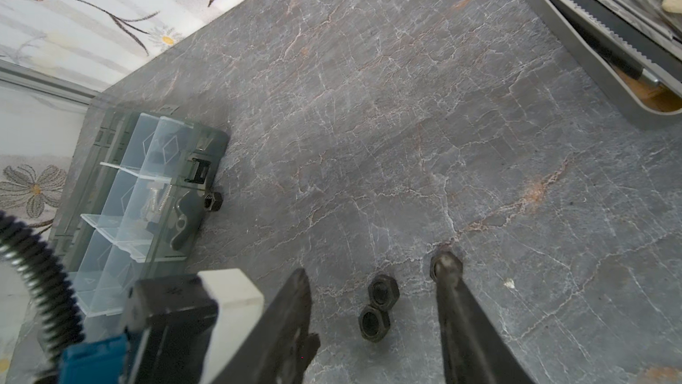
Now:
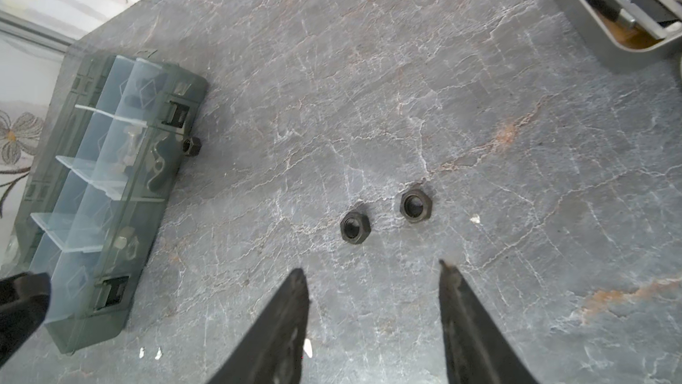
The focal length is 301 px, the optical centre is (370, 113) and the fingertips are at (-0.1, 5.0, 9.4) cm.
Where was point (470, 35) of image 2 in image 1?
[489, 89]
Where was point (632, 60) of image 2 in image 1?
[659, 118]
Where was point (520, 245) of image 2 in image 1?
[559, 313]
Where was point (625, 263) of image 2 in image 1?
[676, 337]
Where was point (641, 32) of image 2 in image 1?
[666, 90]
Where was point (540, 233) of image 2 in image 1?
[580, 301]
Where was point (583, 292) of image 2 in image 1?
[633, 369]
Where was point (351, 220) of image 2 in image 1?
[380, 285]
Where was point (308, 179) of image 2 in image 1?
[332, 238]
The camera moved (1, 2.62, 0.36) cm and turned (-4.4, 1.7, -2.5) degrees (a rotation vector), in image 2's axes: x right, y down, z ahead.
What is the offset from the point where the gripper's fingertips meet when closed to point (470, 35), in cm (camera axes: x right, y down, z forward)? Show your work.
In image 1: (489, 89)
Lens distortion: small, but non-square pixels can throw off triangulation
Estimated depth ≈ 24.2 cm
Right of the camera ≈ 8.0 cm
Down from the camera ≈ -5.9 cm
Offset = (right, down, depth) − fingertips = (8.0, -5.9, 24.2) − (-0.1, 5.0, 9.4) = (8.1, -10.9, 14.8) cm
Would the fingertips close on that exact spot? no
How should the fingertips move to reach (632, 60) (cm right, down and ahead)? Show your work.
In image 1: (659, 118)
Lens distortion: small
Corrected for the turn = (659, 118) rotated by (4.4, -1.7, 2.5) degrees = (642, 107)
Shift in y = 107 − 60 = 47 px
Pixels from centre = 107 − 113 = -6 px
Depth = (focal length × move down − pixels from centre × move ahead) / shift = (301 × 2.62 − (-6) × 0.36) / 47 = (788.62 − (-2.16)) / 47 = 790.78 / 47 = 16.8 cm
Right of the camera ≈ 14.6 cm
Down from the camera ≈ -2.8 cm
Offset = (right, down, depth) − fingertips = (14.6, -2.8, 16.8) − (-0.1, 5.0, 9.4) = (14.7, -7.8, 7.4) cm
Would the fingertips close on that exact spot? no
